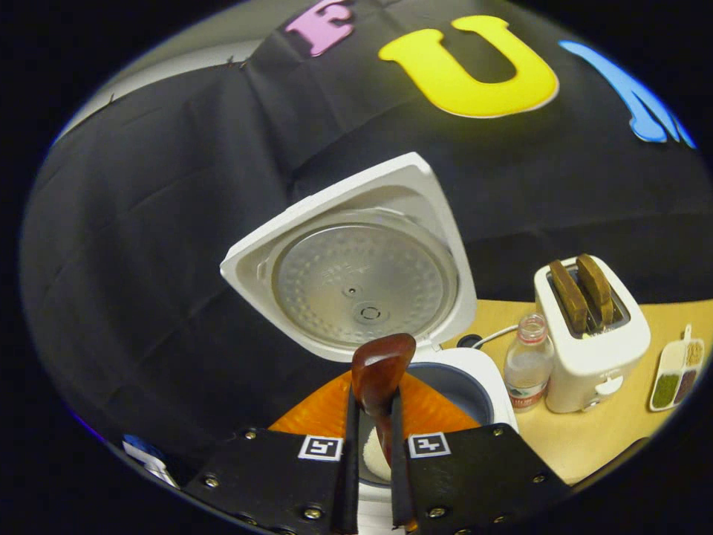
Q1. distance from camera to the small bottle seen at (529, 364)?
A1. Its depth is about 19.5 cm.

Q2. How far from the brown spoon seen at (381, 368) is the surface at (263, 348)?
A2. roughly 83.9 cm

Q3. what depth is the brown spoon seen at (381, 368) at
A3. 9.3 cm, roughly.

Q4. From the camera, how far is the open lid seen at (356, 287)?
A4. It's about 21.5 cm away.

